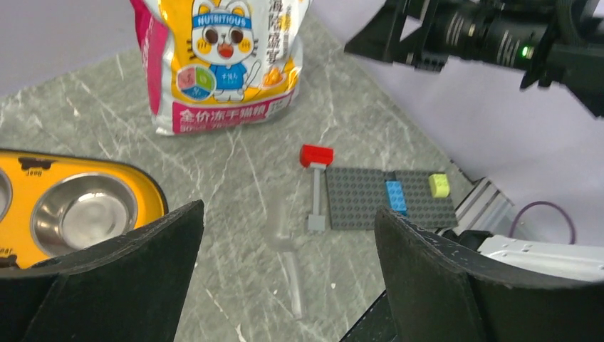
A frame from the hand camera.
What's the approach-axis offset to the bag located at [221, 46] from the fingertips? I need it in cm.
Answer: 36.4 cm ahead.
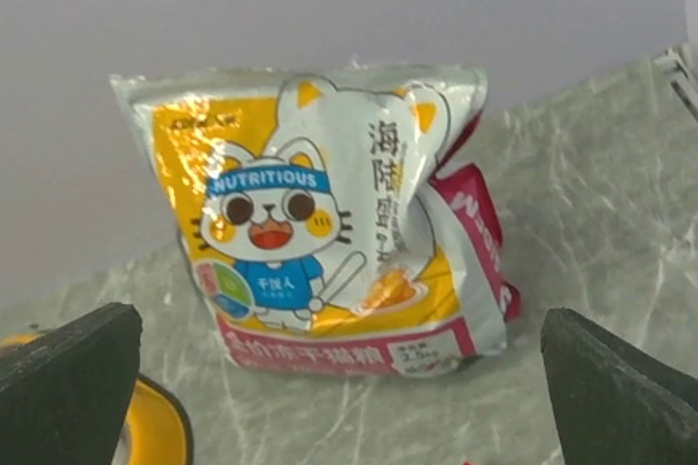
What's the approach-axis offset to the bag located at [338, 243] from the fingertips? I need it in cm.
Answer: 26.5 cm ahead.
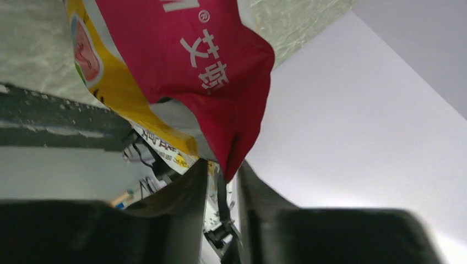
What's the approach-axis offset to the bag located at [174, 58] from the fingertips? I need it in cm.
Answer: 3.7 cm ahead.
